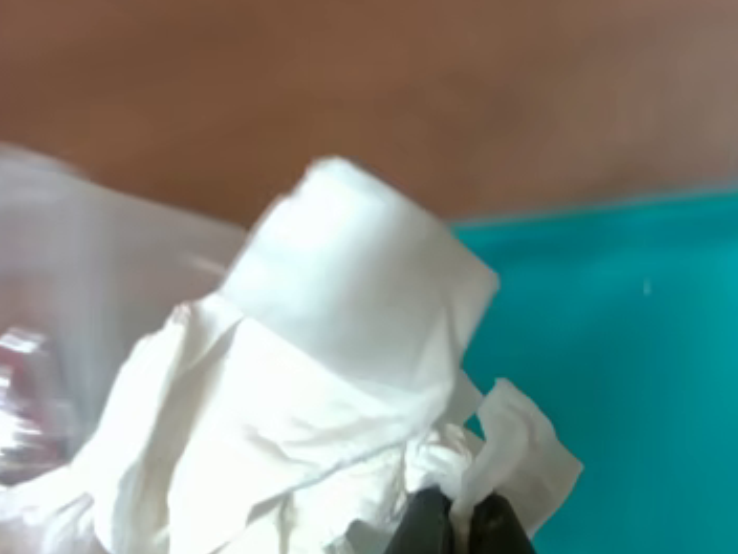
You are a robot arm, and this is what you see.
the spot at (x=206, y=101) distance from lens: 311 millimetres
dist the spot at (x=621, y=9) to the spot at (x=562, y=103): 37 millimetres
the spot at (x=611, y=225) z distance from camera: 209 millimetres
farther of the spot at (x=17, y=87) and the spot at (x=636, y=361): the spot at (x=17, y=87)
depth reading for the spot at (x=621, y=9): 225 millimetres
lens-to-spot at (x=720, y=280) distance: 201 millimetres
